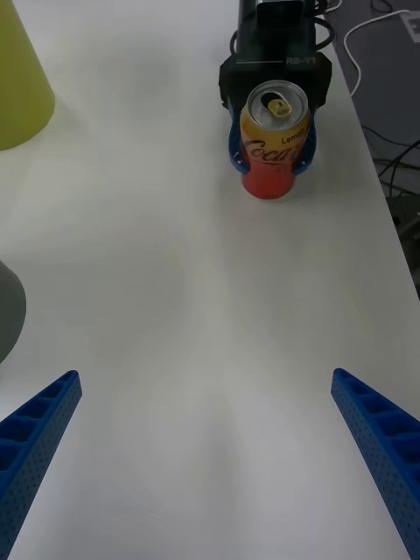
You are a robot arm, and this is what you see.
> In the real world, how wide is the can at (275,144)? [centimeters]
5.8 centimeters wide.
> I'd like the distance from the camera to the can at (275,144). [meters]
Approximately 0.296 meters.
